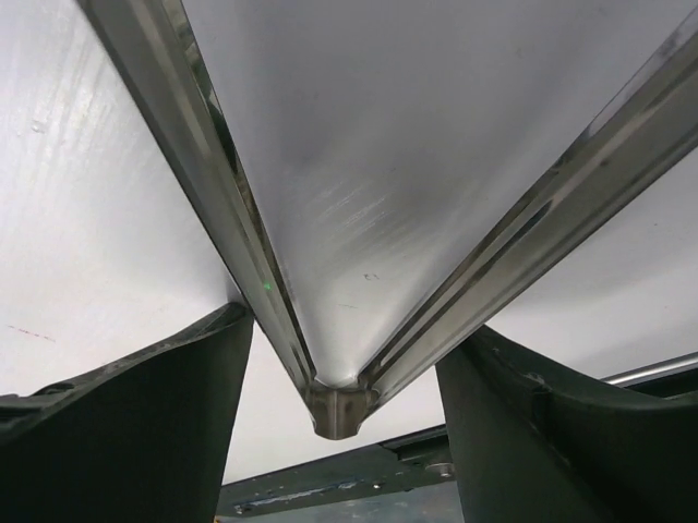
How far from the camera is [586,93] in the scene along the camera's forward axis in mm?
83

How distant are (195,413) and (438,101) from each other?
85 mm

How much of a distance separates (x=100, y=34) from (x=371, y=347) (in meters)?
0.134

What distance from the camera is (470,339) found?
106 millimetres

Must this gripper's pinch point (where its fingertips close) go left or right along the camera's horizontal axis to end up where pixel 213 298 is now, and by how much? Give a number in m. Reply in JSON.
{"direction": "left", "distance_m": 0.042}

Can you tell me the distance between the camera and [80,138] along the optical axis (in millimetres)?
90

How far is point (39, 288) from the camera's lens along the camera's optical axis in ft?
0.455

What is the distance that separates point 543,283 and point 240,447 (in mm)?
248

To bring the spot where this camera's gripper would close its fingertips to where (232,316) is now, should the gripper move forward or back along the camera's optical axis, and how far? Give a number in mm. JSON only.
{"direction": "back", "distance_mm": 21}

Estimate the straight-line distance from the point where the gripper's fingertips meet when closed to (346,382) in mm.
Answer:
64

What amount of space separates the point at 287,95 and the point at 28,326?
0.475 feet

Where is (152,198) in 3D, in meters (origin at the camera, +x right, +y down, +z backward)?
(-0.047, -0.014, -0.104)

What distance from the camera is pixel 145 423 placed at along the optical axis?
2.83 inches

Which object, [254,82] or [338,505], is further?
[338,505]

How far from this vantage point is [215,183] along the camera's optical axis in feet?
0.311

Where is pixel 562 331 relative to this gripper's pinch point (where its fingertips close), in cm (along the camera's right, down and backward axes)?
(8.5, 0.9, -1.3)

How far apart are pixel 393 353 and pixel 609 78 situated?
11.5 centimetres

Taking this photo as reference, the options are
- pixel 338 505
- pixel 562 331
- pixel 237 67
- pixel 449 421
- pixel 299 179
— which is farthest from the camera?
pixel 338 505

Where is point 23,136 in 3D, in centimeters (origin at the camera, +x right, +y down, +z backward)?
(-6.9, -2.6, -9.1)

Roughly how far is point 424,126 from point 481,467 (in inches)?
2.99

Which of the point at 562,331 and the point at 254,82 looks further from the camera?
the point at 562,331

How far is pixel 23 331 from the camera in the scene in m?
0.163

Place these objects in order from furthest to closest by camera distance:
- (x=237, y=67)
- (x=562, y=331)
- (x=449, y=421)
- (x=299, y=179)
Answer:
(x=562, y=331) → (x=449, y=421) → (x=299, y=179) → (x=237, y=67)

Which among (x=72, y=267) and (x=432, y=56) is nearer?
(x=432, y=56)

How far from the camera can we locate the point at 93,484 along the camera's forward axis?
0.061 m

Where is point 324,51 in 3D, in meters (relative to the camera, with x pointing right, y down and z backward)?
(-0.004, -0.037, -0.077)

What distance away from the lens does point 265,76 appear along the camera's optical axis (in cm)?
7.9
